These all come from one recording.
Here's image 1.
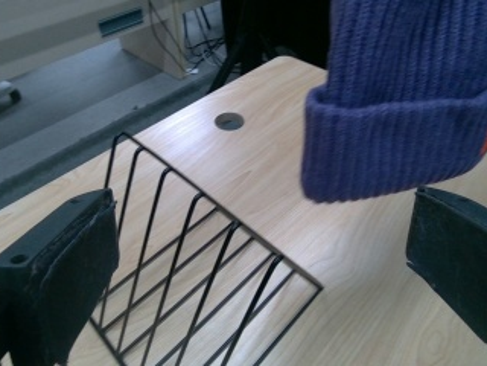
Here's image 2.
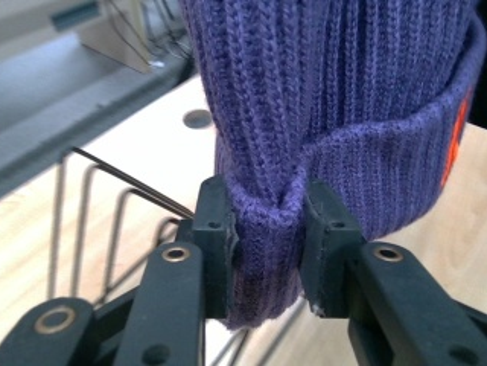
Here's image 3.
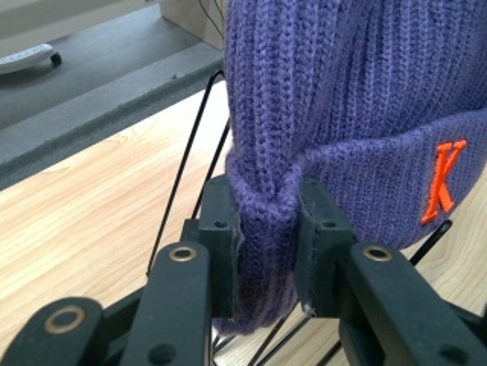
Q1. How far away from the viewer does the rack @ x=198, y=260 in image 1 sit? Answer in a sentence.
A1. That's 36.8 cm.

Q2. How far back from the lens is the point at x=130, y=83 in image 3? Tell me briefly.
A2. About 152.4 cm.

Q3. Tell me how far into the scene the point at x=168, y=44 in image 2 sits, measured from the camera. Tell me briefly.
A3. Depth: 183.1 cm.

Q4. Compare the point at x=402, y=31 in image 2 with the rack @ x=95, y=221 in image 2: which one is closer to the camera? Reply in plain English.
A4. The point at x=402, y=31 in image 2, by the look of it.

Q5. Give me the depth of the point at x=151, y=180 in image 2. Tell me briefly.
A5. Roughly 42.3 cm.

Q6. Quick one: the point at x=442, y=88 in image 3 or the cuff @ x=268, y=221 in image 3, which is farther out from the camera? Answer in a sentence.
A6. It's the point at x=442, y=88 in image 3.

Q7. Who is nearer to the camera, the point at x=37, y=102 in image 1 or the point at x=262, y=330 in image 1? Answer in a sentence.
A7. It looks like the point at x=262, y=330 in image 1 is nearer.

